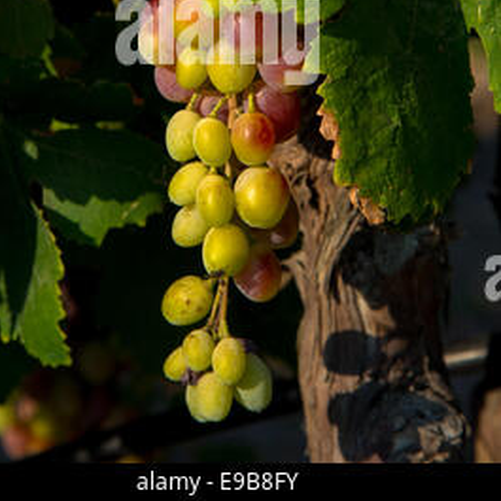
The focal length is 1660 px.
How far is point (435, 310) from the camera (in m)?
0.611
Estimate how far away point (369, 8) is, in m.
0.478
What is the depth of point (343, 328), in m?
0.600
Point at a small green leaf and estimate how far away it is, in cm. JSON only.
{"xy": [97, 178], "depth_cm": 58.2}
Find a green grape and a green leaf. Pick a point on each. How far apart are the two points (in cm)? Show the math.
Green grape: at (261, 197), depth ≈ 49.1 cm
Green leaf: at (373, 8), depth ≈ 47.8 cm
Difference across the image ≈ 6.4 cm
Depth difference = 49.1 − 47.8 = 1.3 cm
Straight-line distance = √(difference across the image² + depth difference²) = √(6.4² + 1.3²) = 6.5 cm
